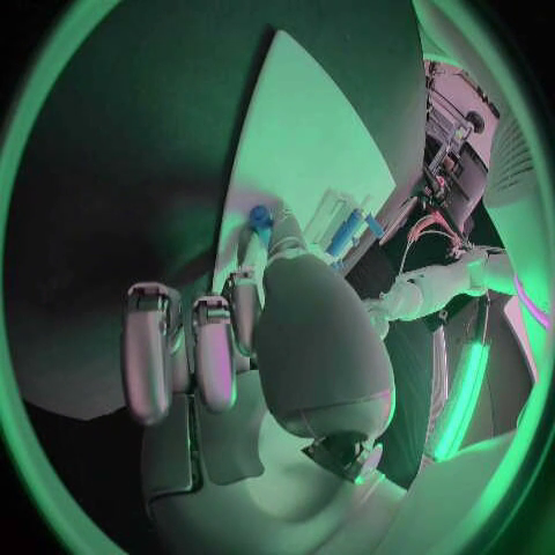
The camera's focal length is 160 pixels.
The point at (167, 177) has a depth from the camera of 0.06 m.
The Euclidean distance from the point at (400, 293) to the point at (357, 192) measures 0.32 m.
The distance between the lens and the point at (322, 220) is 0.17 m.
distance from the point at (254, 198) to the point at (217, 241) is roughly 0.04 m
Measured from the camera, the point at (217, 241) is 0.12 m away.
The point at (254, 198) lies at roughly 0.10 m from the camera.
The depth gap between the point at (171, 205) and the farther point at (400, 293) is 0.28 m.
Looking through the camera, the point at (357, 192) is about 0.19 m away.
